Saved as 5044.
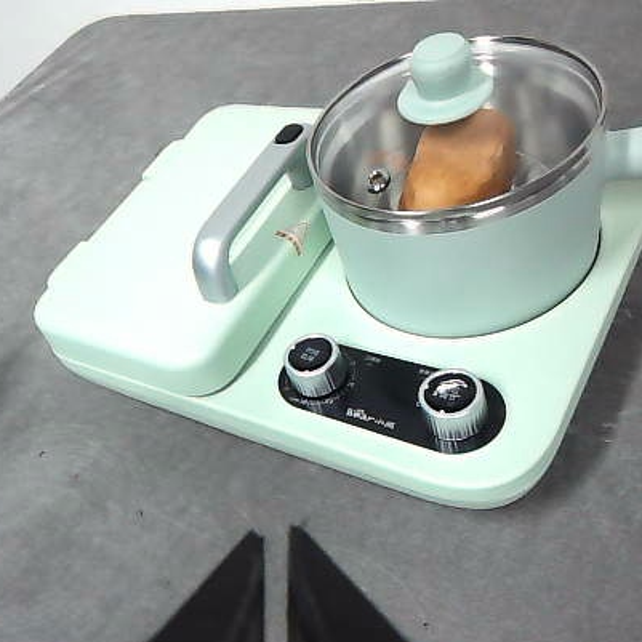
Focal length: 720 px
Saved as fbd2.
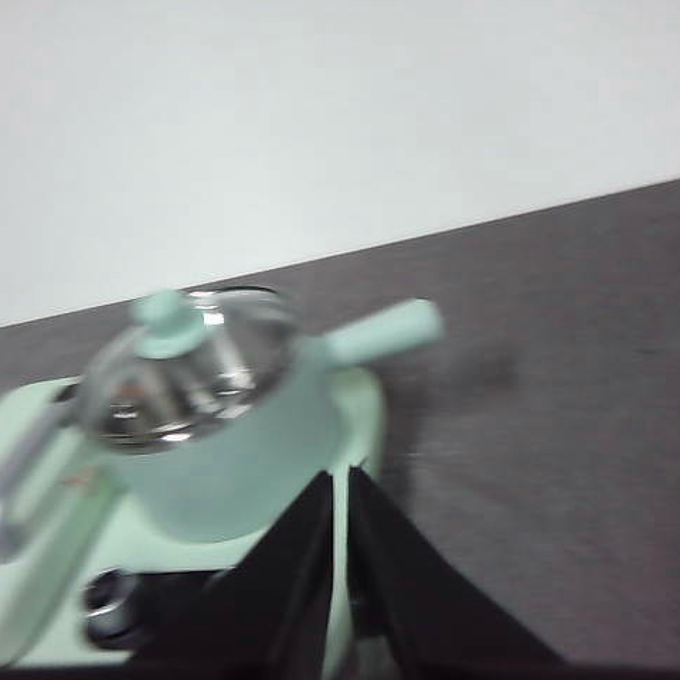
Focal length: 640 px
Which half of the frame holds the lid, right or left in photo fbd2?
left
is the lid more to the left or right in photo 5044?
right
